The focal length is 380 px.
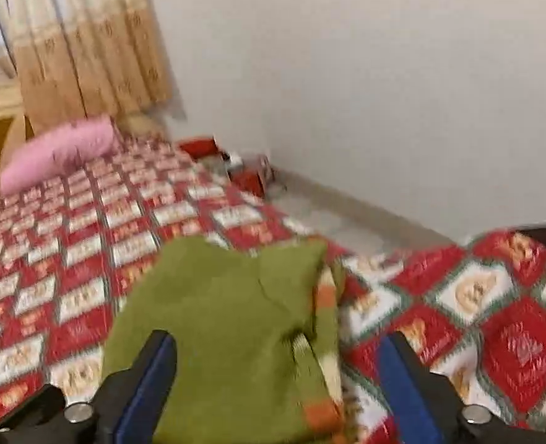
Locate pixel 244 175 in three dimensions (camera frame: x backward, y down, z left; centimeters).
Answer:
(-206.9, -25.2, 15.4)

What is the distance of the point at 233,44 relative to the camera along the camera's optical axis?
2.11 metres

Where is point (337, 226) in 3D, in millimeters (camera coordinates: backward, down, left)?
(-1928, 23, -327)

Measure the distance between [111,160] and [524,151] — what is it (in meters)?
1.45

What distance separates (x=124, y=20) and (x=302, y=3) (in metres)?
0.95

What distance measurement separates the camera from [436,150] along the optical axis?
1.27m

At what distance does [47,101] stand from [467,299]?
200.5cm

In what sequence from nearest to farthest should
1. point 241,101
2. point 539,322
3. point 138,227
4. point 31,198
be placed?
point 539,322, point 138,227, point 31,198, point 241,101

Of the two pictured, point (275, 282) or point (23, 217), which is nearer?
point (275, 282)

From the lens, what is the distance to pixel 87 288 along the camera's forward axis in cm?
52.2

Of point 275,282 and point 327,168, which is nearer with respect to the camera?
point 275,282

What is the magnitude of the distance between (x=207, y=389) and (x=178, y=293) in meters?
0.13

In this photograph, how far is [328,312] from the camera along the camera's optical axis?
301 millimetres

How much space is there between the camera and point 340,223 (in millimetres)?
1952

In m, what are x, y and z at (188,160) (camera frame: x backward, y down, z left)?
(-1.238, -0.207, 0.281)

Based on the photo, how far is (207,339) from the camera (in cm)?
29.4

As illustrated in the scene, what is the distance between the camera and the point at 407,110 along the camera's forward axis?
1301mm

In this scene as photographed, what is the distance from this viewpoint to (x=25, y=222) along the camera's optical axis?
0.93m

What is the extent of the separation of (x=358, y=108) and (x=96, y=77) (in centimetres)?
132.2

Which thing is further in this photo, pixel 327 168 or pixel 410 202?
pixel 327 168

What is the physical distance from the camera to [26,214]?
1.01m

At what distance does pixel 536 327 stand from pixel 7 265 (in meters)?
0.92

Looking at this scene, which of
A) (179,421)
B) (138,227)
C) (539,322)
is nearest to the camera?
(179,421)
